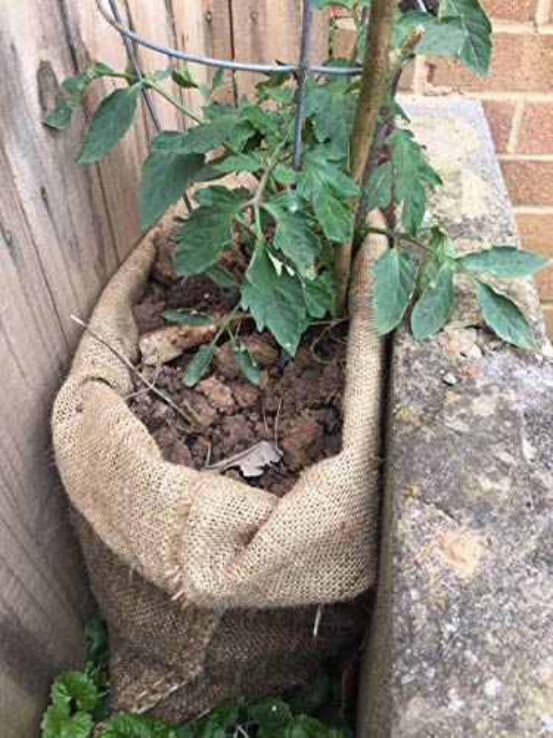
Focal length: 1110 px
the green leaf @ (275, 300) span across: 0.05 m
the green leaf @ (275, 300) size along longest axis: 0.10 m
the burlap sack width, estimated: 0.27 m
the burlap sack range from camera: 0.95 m
farther one between the red brick @ (500, 121) and the dry stick @ (139, 374): The red brick
